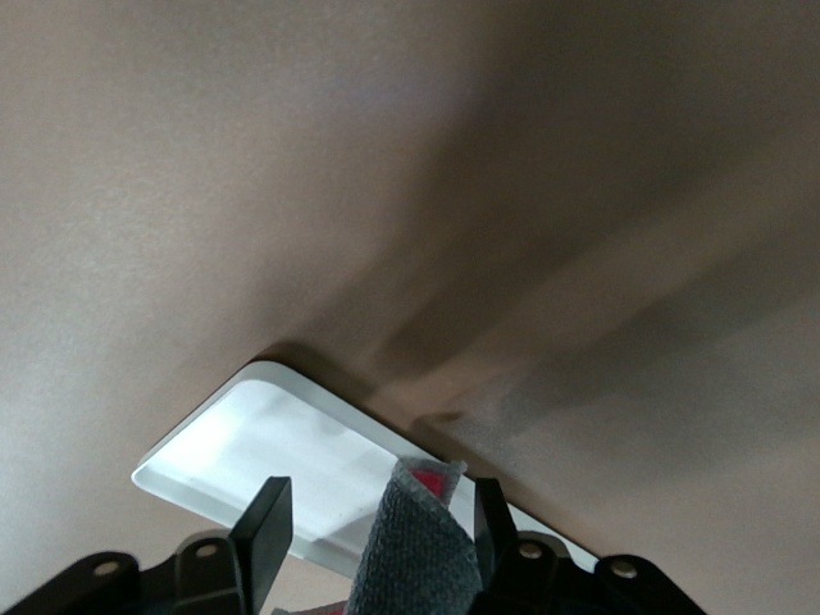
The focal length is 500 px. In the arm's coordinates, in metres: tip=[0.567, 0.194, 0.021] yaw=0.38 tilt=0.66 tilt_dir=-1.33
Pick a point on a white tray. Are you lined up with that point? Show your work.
White tray: pixel (256, 449)
Where the gripper would land, going straight down: (382, 500)
Offset right in the image ≈ -0.052 m
Offset up in the image ≈ -0.008 m (measured in the arm's xy plane; from this camera angle, the point appears above the landing spot)
Image right, in the arm's axes = (cos(yaw), sin(yaw)) = (cos(0.38), sin(0.38)) = (0.929, 0.371)
Image up, in the arm's axes = (-sin(yaw), cos(yaw)) = (-0.371, 0.929)
Move = offset right × image right + offset up × image up = -0.052 × (0.929, 0.371) + (-0.008) × (-0.371, 0.929) = (-0.045, -0.027) m
Target = tip + move = (0.567, 0.194) + (-0.045, -0.027) = (0.522, 0.167) m
Distance to move = √((-0.045)² + (-0.027)²) = 0.052 m
Lined up (within 0.02 m)? 0.052 ≥ 0.02, so no
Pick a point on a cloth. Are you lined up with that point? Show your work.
Cloth: pixel (417, 545)
Where the gripper would land, going straight down: (382, 500)
Offset right in the image ≈ 0.013 m
Offset up in the image ≈ 0.017 m (measured in the arm's xy plane; from this camera angle, the point appears below the landing spot)
Image right, in the arm's axes = (cos(yaw), sin(yaw)) = (cos(0.38), sin(0.38)) = (0.929, 0.371)
Image up, in the arm's axes = (-sin(yaw), cos(yaw)) = (-0.371, 0.929)
Move = offset right × image right + offset up × image up = 0.013 × (0.929, 0.371) + 0.017 × (-0.371, 0.929) = (0.006, 0.021) m
Target = tip + move = (0.567, 0.194) + (0.006, 0.021) = (0.573, 0.215) m
Distance to move = √(0.006² + 0.021²) = 0.022 m
Lined up (within 0.02 m)? 0.022 ≥ 0.02, so no
